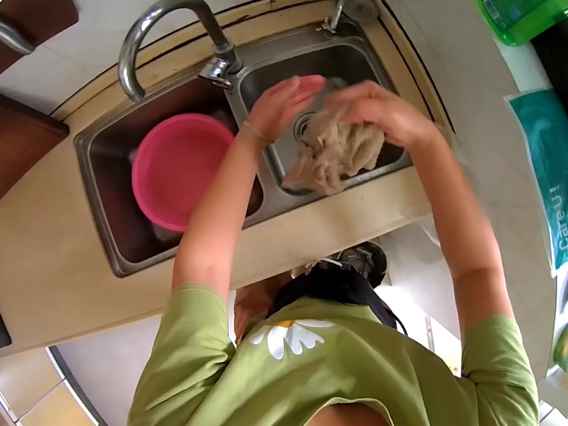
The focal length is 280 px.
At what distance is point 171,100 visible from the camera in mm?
711

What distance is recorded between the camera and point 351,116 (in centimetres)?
24.7

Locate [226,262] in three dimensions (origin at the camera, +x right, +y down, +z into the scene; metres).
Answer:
(-0.072, 0.061, 0.336)

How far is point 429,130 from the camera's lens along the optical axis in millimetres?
251

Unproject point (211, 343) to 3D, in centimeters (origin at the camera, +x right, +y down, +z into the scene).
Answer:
(-6.2, 11.1, 21.4)

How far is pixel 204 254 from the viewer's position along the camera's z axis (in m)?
0.32

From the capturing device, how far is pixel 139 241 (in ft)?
2.08

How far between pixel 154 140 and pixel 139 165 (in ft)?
0.25

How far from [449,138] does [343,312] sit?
361mm

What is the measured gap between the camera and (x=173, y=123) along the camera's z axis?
0.63 m

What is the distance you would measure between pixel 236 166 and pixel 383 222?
30.5cm

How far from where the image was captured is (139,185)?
64.6 centimetres

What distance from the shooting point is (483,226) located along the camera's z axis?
0.825ft

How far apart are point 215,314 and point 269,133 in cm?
26.0

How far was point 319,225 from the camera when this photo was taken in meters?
0.51

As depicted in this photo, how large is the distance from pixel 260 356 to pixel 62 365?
2.07 meters

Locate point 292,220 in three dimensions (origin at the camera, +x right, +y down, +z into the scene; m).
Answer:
(0.016, 0.014, 0.507)

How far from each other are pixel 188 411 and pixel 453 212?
12.38 inches
